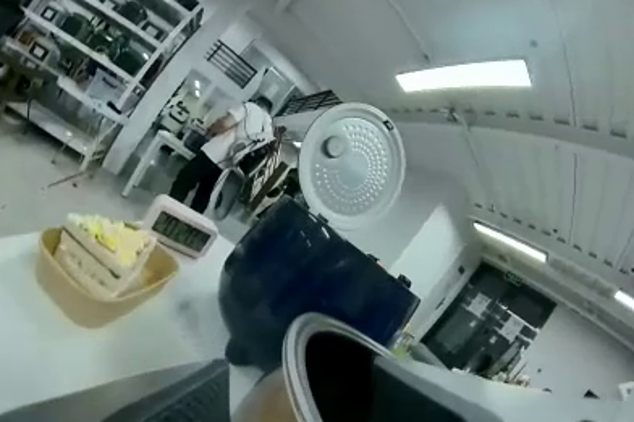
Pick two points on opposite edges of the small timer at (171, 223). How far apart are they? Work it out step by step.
True span ≈ 13.9 cm
Edges: (147, 208), (209, 247)
Apparent span = sqrt((209 - 147)^2 + (247 - 208)^2) = 73 px
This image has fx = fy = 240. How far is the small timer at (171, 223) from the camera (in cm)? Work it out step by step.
Distance = focal length * true span / apparent span = 240 * 13.9 / 73 = 45.7 cm
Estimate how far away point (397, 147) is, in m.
0.514
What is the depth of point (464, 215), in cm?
379.4
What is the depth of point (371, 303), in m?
0.261
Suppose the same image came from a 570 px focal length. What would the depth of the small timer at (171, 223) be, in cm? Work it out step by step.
Distance = focal length * true span / apparent span = 570 * 13.9 / 73 = 108.5 cm
